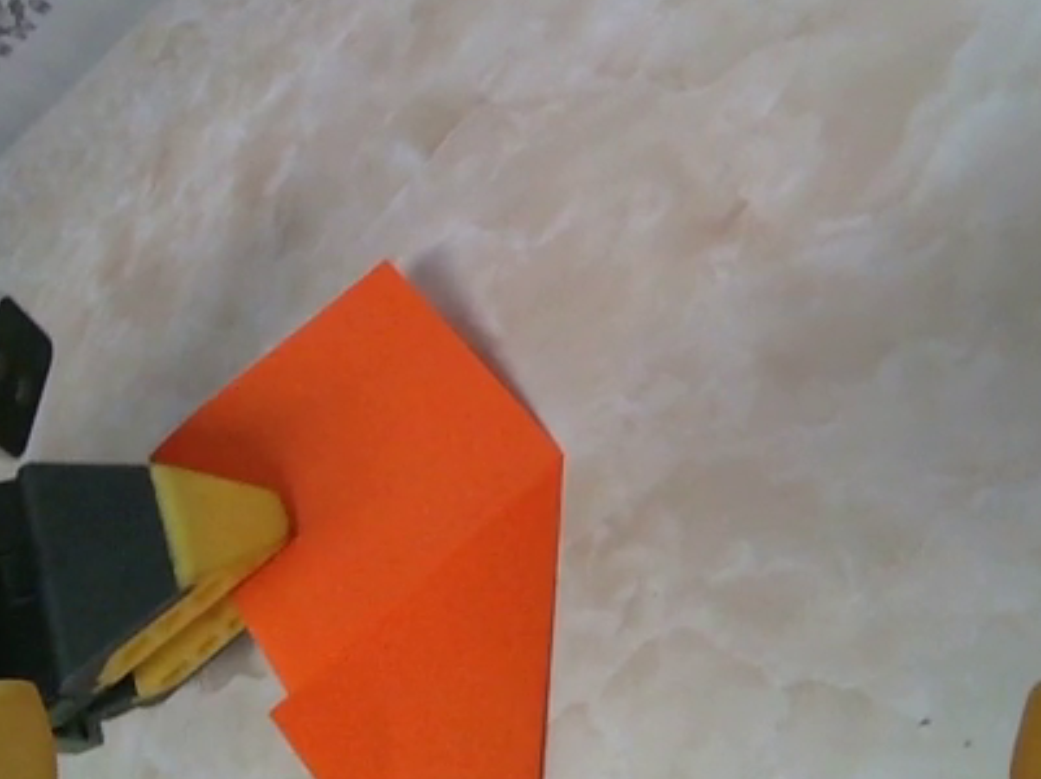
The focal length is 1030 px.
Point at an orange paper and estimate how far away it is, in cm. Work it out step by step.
Position in the image: (401, 621)
Endpoints: (284, 730), (558, 536)
Span in pixels = √((558 - 284)² + (730 - 536)²) = 336 px
Actual span ≈ 8.9 cm
Depth = focal length · actual span / span in pixels = 1030 · 8.9 / 336 = 27.3 cm
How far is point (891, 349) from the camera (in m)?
0.217
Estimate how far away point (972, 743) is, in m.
0.180
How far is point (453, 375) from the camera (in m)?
0.298
